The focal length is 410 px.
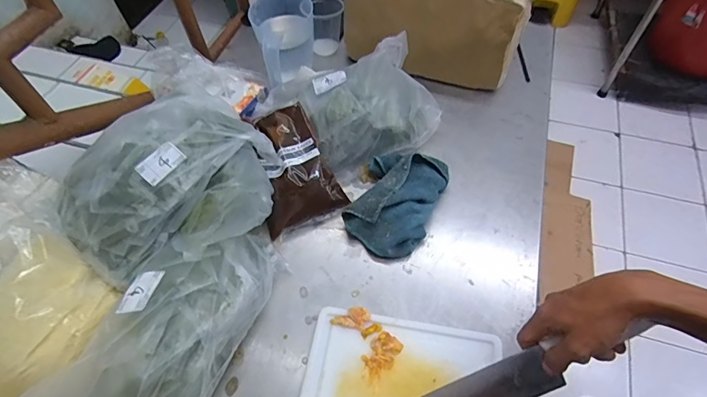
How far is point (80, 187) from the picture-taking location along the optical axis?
0.58m

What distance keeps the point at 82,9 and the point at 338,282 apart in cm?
216.3

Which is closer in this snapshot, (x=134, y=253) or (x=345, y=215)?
(x=134, y=253)

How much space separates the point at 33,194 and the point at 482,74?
2.589 ft

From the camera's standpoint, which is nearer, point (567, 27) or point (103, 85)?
point (103, 85)

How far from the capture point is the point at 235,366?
55.7 cm

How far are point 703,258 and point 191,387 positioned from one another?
5.657 feet

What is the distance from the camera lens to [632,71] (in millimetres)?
1828

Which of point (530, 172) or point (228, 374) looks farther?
point (530, 172)

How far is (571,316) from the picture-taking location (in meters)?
0.39

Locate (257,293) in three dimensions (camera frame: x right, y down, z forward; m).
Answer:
(-0.131, 0.129, 0.561)

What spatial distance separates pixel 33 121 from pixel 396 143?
0.56 metres

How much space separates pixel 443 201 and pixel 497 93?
28.8cm

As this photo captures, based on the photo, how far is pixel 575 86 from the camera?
2000 millimetres

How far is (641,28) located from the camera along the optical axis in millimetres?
1560

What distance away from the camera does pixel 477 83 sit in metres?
0.84

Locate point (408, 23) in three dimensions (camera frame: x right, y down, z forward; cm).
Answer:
(10.5, -33.7, 79.5)

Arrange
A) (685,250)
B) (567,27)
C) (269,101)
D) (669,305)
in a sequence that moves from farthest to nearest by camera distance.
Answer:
(567,27), (685,250), (269,101), (669,305)

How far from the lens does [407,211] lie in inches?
24.56

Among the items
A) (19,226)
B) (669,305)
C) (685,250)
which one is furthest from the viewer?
(685,250)

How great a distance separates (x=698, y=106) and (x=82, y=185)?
2.33m

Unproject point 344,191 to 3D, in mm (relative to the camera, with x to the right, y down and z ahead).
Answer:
(-15, -12, 702)

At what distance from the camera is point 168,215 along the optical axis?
1.909 feet
